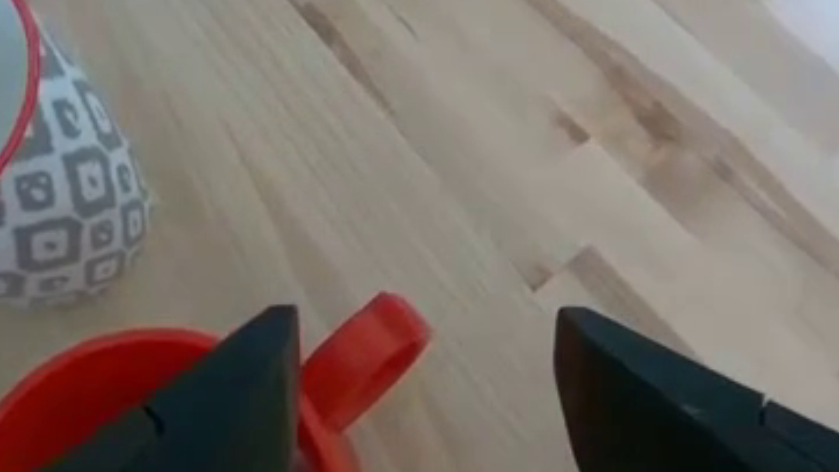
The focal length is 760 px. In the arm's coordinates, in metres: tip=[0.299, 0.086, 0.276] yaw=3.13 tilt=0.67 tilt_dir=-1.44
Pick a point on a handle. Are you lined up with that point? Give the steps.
Handle: pixel (370, 349)
Where the gripper would land if lowered straight down: (459, 398)
Error right in the image ≈ -0.020 m
Error up in the image ≈ 0.007 m
Image right, in the arm's axes = (cos(yaw), sin(yaw)) = (cos(3.13), sin(3.13)) = (-1.000, 0.012)
Image up, in the arm's axes = (-sin(yaw), cos(yaw)) = (-0.012, -1.000)
Move = error right × image right + error up × image up = -0.020 × (-1.000, 0.012) + 0.007 × (-0.012, -1.000) = (0.020, -0.007) m
Target = tip + move = (0.299, 0.086) + (0.020, -0.007) = (0.319, 0.079) m
Distance to move = √(0.020² + (-0.007)²) = 0.021 m
Lined up (within 0.02 m)? 0.021 ≥ 0.02, so no
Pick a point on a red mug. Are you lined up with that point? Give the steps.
Red mug: pixel (103, 377)
Where the gripper would land if lowered straight down: (459, 398)
Error right in the image ≈ -0.081 m
Error up in the image ≈ 0.000 m
Image right, in the arm's axes = (cos(yaw), sin(yaw)) = (cos(3.13), sin(3.13)) = (-1.000, 0.012)
Image up, in the arm's axes = (-sin(yaw), cos(yaw)) = (-0.012, -1.000)
Move = error right × image right + error up × image up = -0.081 × (-1.000, 0.012) + 0.000 × (-0.012, -1.000) = (0.081, -0.001) m
Target = tip + move = (0.299, 0.086) + (0.081, -0.001) = (0.380, 0.085) m
Distance to move = √(0.081² + (-0.001)²) = 0.081 m
Lined up (within 0.02 m)? 0.081 ≥ 0.02, so no
